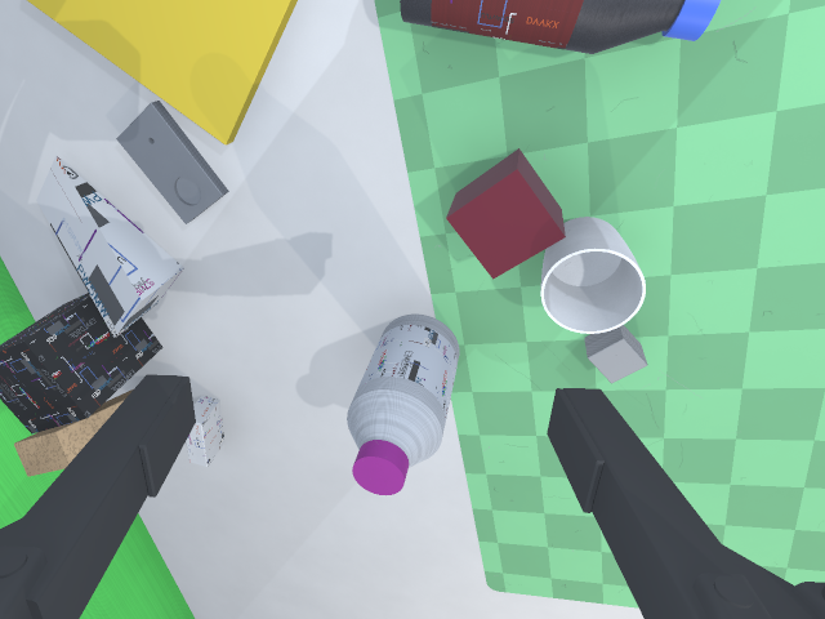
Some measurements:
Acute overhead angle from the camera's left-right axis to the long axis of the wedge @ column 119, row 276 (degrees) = 44
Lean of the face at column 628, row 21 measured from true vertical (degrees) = 50
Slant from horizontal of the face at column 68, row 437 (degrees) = 90
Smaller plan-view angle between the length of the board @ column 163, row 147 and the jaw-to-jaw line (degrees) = 53
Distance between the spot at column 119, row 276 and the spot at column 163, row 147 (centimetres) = 10.0
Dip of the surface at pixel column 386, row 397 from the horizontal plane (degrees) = 56
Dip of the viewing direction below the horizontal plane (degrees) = 58
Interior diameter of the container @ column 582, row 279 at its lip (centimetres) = 4.8
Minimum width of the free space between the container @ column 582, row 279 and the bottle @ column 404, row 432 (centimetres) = 7.9
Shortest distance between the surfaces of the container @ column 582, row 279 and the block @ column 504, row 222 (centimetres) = 0.5
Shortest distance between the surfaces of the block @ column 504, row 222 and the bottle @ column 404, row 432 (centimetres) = 7.0
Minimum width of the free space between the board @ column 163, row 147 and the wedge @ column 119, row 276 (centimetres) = 4.2
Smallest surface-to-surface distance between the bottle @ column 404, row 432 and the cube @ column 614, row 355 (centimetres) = 8.6
